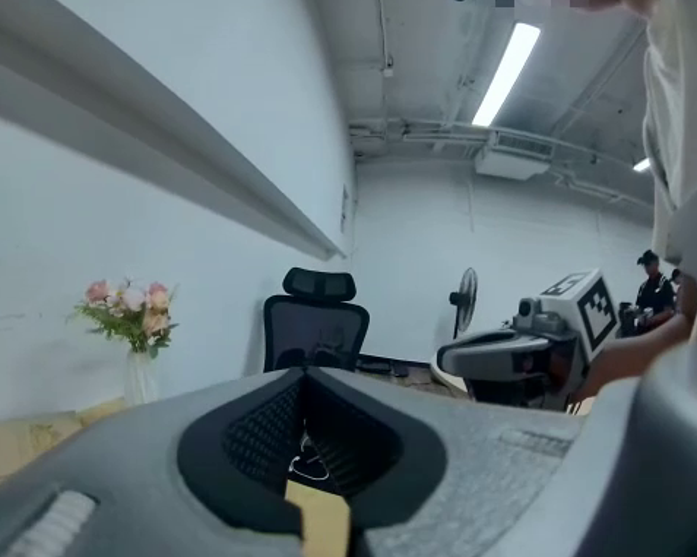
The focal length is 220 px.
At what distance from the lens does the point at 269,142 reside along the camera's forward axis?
694 mm

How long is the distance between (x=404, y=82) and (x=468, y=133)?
4.006ft

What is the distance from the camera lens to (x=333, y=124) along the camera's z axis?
1.638 m

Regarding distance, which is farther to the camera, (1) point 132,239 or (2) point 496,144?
(2) point 496,144

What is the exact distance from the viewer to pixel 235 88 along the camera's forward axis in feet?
1.477

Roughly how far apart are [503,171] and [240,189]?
139.24 inches

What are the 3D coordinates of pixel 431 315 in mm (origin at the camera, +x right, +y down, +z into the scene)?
(1167, 513, 3065)

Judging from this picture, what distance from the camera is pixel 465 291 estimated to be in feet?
8.727

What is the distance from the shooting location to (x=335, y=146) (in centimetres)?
175.6

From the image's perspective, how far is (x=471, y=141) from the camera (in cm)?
250.1

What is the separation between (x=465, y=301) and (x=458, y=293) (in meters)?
0.140

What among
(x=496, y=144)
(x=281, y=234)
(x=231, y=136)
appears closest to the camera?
(x=231, y=136)

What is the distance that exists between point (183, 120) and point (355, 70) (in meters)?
2.027

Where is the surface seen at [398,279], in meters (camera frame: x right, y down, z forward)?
(0.700, 0.024, 3.125)

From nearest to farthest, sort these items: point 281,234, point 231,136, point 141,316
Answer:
1. point 141,316
2. point 231,136
3. point 281,234

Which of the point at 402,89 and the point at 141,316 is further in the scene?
the point at 402,89

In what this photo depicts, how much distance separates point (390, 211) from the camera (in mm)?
3165

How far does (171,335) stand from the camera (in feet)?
1.758

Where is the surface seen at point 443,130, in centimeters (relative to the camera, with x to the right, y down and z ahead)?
(128.0, -184.4, 243.5)

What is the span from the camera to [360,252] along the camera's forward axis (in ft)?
10.420

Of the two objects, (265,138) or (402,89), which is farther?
(402,89)

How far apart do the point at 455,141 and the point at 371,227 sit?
1.644 m

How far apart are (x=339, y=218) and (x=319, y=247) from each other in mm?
371
